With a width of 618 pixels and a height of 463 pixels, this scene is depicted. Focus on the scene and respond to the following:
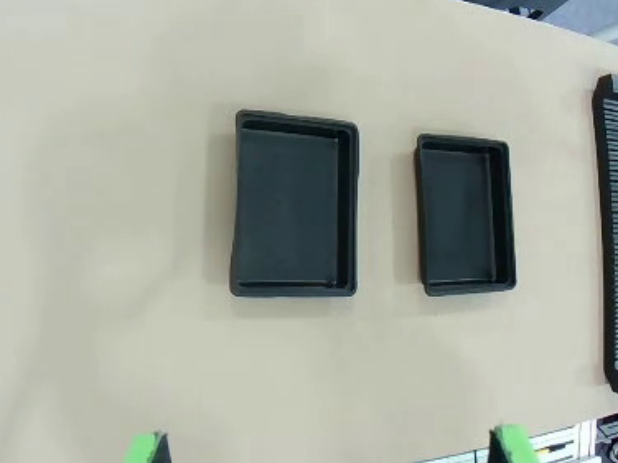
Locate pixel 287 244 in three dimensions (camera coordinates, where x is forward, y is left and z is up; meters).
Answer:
(0.638, 0.023, -0.014)

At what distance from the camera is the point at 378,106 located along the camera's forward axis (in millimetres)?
689

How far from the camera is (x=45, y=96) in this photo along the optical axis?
1.812ft

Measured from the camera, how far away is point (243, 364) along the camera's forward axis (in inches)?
24.18

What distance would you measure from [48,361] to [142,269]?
0.440 feet

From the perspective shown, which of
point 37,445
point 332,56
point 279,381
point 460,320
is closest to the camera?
point 37,445

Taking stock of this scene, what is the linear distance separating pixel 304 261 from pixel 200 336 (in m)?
0.139

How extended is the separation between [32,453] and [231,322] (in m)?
0.253

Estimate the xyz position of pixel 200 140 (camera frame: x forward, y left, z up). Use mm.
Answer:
(610, 114, 95)

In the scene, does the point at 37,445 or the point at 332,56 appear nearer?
the point at 37,445

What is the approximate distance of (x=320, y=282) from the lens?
0.648 metres

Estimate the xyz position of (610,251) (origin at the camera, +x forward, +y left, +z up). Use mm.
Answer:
(804, -447, -26)

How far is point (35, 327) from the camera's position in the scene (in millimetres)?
539

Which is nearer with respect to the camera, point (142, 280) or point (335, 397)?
point (142, 280)

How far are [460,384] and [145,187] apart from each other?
44.6 cm

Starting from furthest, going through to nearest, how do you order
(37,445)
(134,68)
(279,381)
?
(279,381), (134,68), (37,445)

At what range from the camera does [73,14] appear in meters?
0.565

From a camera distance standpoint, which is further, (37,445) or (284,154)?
(284,154)

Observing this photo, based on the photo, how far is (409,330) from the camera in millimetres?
689

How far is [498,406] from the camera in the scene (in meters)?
0.733

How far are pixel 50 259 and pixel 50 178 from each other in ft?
0.262

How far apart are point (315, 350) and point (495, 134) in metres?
0.368

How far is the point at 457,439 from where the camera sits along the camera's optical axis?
0.708 meters
